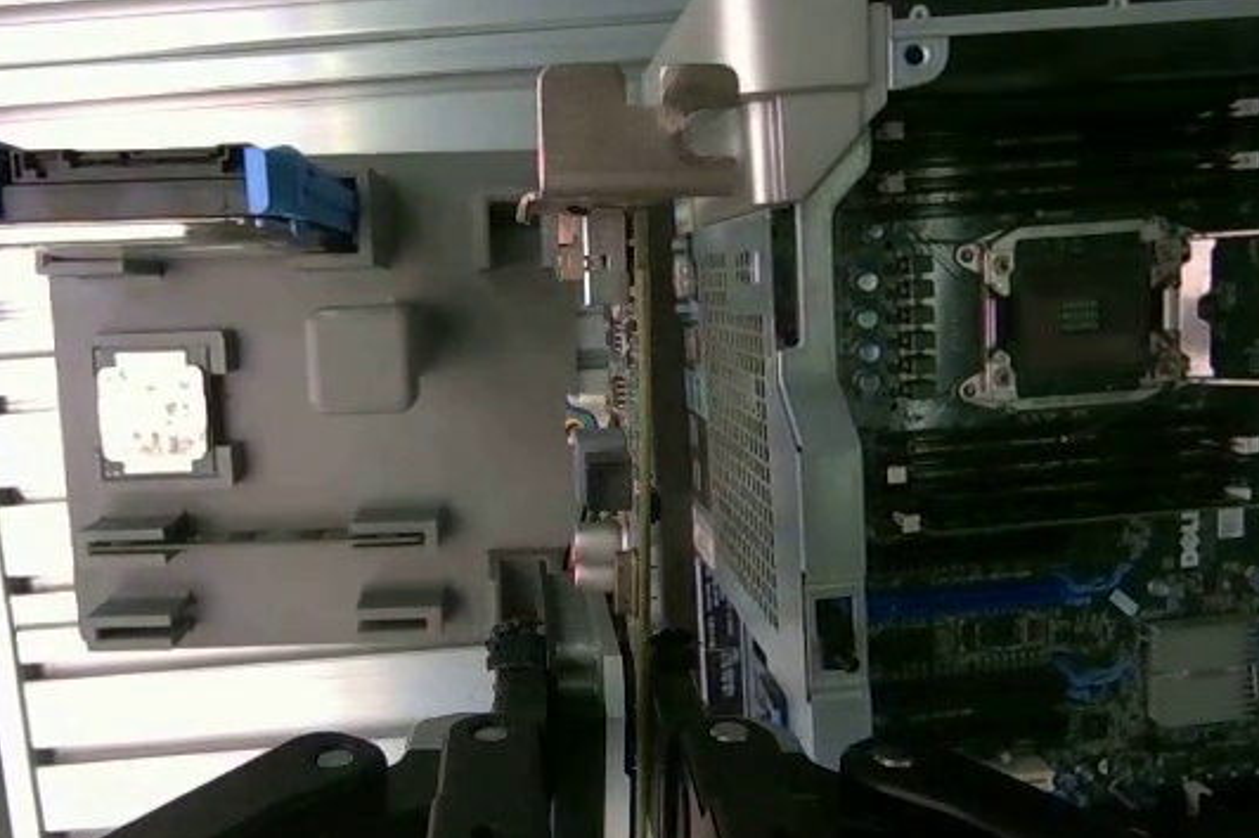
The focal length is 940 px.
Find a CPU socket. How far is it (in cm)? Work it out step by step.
Location: (1080, 294)
Edge pixels: (984, 316), (1178, 312)
Size in the image = sqrt((1178 - 984)**2 + (316 - 312)**2) = 194 px
Actual size ~ 8.1 cm
Depth = focal length * actual size / size in the image = 940 * 8.1 / 194 = 39.2 cm
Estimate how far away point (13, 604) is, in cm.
40.8
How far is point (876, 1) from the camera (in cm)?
22.4
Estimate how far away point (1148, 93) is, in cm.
37.3
